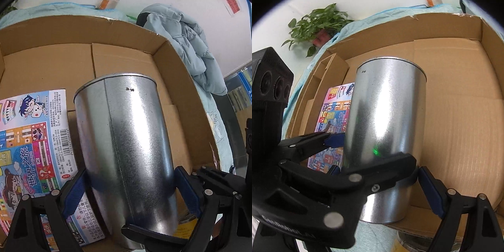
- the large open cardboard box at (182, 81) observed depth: 234 mm
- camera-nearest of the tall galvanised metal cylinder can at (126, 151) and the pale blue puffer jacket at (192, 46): The tall galvanised metal cylinder can
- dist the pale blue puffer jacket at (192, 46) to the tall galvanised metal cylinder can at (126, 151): 451 mm
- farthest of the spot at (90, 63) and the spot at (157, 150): The spot at (90, 63)
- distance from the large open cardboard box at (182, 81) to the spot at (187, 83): 14 mm
